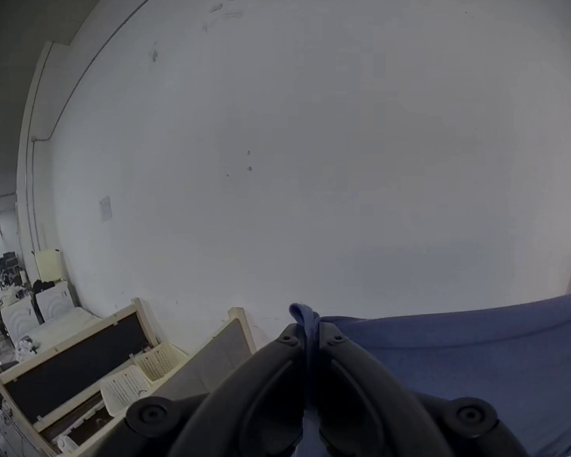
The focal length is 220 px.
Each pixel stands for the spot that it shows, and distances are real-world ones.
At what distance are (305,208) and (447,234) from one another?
1.588 feet

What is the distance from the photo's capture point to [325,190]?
710 mm

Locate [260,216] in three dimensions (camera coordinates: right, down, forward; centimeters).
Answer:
(-9.4, -4.3, 81.3)

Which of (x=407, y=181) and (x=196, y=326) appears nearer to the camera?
(x=407, y=181)

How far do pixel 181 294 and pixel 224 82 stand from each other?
103.2 centimetres

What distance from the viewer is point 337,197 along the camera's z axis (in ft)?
2.298

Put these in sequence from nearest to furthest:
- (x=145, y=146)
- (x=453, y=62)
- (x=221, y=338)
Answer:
(x=453, y=62)
(x=221, y=338)
(x=145, y=146)

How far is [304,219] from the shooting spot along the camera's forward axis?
75.4 cm

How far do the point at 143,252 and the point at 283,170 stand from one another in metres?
0.979

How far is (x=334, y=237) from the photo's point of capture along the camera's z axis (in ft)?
2.386

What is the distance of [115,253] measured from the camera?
1.305 metres

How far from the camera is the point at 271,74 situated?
0.700m

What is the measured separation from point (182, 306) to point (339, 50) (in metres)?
1.366

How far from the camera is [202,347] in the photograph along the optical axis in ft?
2.251

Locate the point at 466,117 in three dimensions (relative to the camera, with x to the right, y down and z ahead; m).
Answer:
(0.562, -0.359, 0.486)

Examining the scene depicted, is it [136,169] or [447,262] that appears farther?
[136,169]

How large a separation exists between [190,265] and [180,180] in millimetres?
394

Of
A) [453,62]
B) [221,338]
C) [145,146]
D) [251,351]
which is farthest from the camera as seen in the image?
[145,146]

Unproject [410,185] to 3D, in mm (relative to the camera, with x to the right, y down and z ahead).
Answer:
(383, -137, 606)

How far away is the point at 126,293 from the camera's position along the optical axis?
4.385 feet

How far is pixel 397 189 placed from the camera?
624 millimetres

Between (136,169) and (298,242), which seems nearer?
(298,242)

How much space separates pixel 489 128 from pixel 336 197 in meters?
0.584
